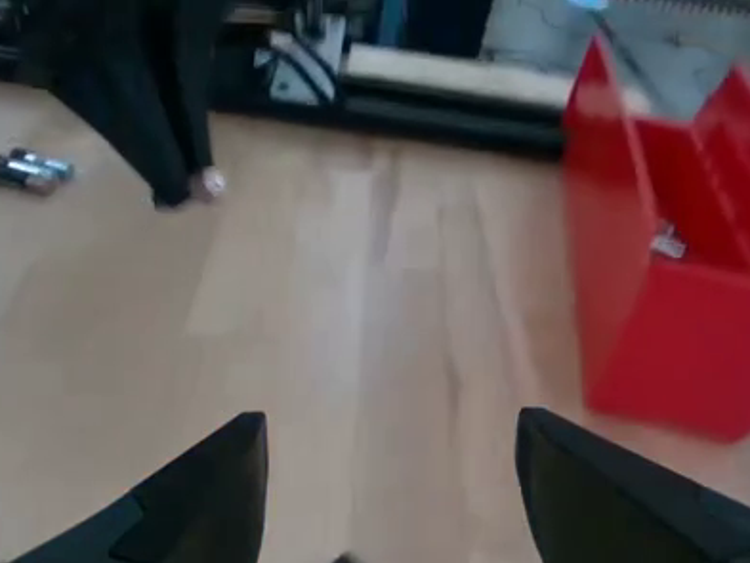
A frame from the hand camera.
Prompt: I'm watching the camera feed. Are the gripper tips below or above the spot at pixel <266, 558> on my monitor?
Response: Above

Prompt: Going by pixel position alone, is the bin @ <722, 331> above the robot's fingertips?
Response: Yes

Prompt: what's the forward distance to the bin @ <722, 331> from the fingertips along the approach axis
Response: Roughly 153 mm

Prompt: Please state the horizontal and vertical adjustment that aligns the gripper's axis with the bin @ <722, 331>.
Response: Right by 156 mm, down by 34 mm

